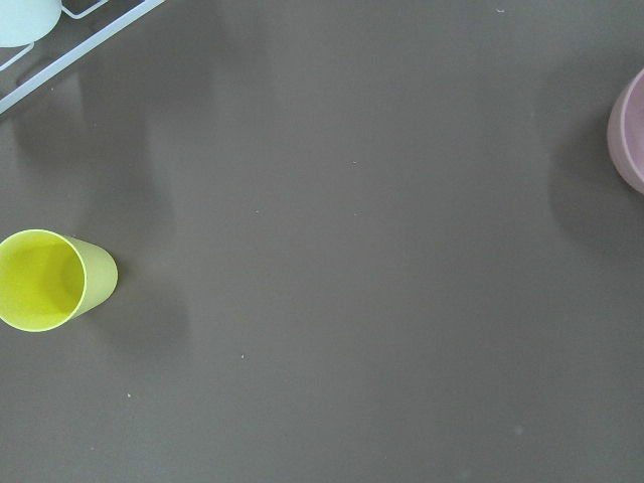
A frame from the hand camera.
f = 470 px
Operator: For the log: distance between the yellow cup at x=51, y=279 and the spot at pixel x=586, y=205, in millimetres? Roughly is fine. Digits only.
Robot: 493
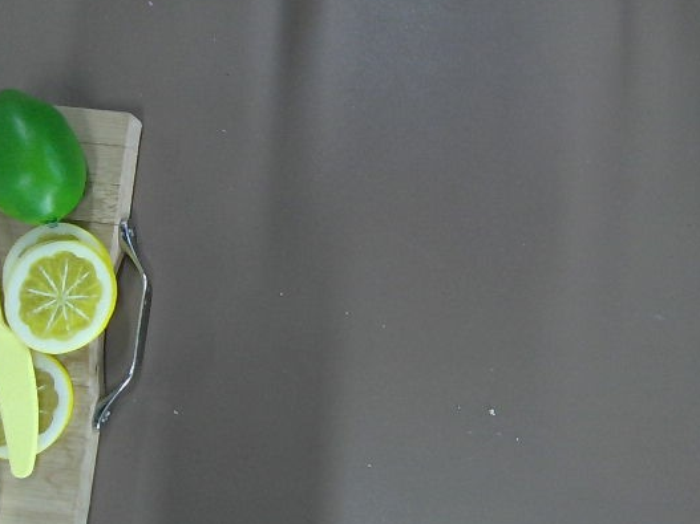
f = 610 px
Operator: For the log: distance between the lime at x=24, y=155 and the spot at pixel x=154, y=345, in millimetres? Roughly is fine. Digits only.
Robot: 122
